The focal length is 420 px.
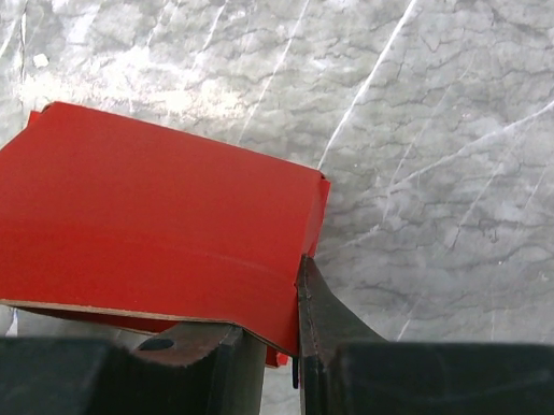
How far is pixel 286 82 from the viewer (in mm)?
199

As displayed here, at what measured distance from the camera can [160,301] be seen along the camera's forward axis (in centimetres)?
10.3

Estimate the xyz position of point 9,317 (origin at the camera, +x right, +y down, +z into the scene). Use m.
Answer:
(-0.136, 0.056, 0.219)

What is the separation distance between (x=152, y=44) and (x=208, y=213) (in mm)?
106

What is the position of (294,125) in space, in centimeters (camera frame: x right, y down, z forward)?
(0.8, -3.9, 20.1)

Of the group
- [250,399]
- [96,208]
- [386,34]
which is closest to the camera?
[250,399]

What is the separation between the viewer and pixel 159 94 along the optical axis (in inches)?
7.97

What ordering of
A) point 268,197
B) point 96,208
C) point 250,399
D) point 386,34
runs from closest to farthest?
1. point 250,399
2. point 96,208
3. point 268,197
4. point 386,34

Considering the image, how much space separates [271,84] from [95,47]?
0.277 feet

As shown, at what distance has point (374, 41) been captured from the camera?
195 mm

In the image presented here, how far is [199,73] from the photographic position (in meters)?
0.200

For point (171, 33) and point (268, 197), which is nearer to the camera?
point (268, 197)

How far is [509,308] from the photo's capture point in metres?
0.204

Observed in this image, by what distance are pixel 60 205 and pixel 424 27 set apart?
0.554ft

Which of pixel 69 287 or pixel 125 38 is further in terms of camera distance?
pixel 125 38

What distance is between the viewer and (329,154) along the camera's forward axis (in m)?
0.201

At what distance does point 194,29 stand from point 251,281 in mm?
135

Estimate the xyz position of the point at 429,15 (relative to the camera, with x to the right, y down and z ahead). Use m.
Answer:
(0.070, -0.088, 0.192)

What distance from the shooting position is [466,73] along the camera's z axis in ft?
0.636

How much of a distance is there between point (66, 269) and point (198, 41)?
13.1 centimetres

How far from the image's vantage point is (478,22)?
19.1 cm

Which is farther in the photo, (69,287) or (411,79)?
(411,79)
